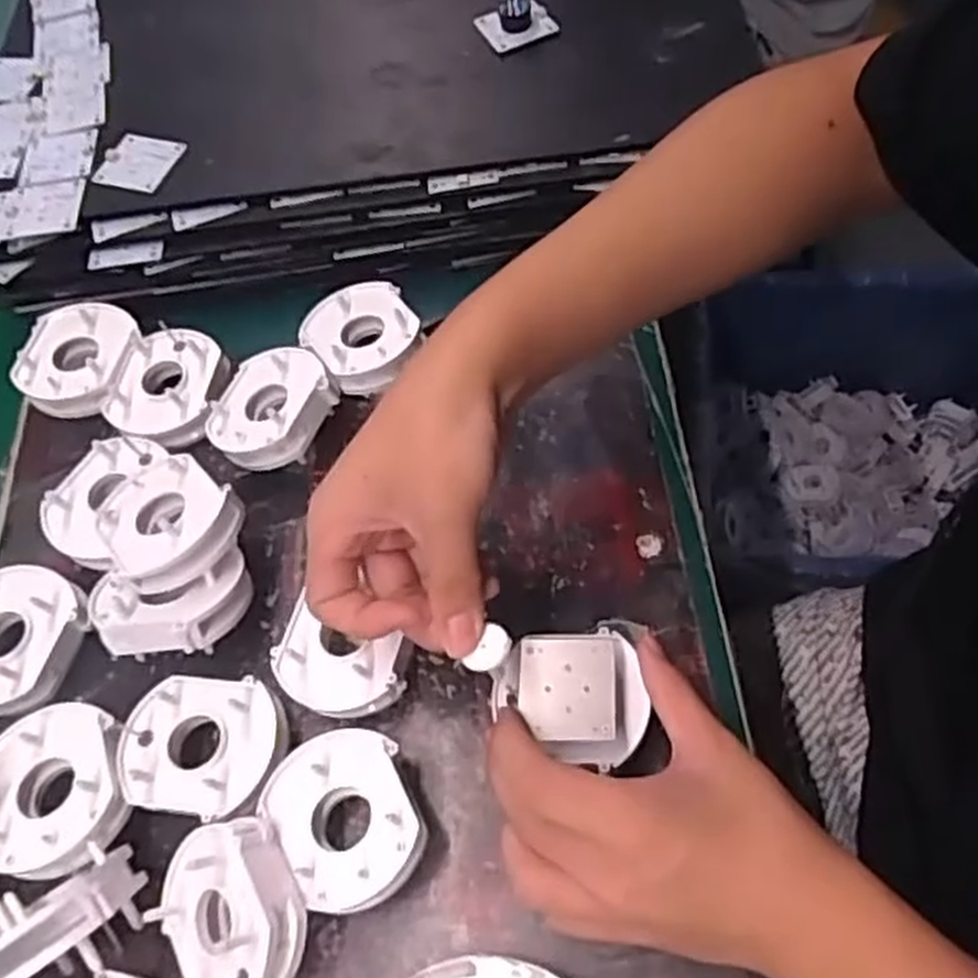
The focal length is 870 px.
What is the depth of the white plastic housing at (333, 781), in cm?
38.0
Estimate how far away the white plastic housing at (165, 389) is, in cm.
49.6
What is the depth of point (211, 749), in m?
0.38
